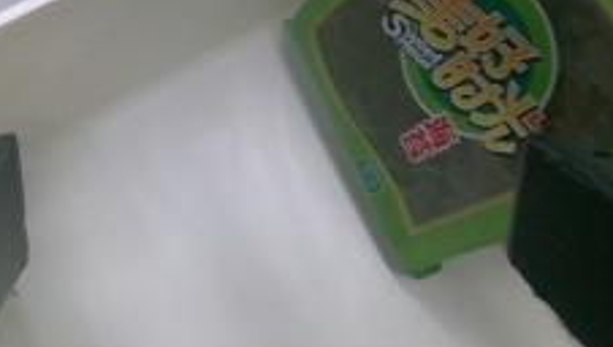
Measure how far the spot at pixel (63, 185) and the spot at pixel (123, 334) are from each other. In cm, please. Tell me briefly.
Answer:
Looks like 6.2 cm.
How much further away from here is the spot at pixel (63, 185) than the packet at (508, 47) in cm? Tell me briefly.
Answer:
Roughly 6.4 cm farther from the camera.
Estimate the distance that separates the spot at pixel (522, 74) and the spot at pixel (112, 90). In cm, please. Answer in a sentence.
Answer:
The distance is about 14.5 cm.
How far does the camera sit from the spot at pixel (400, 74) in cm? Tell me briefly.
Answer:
19.3 cm from the camera.
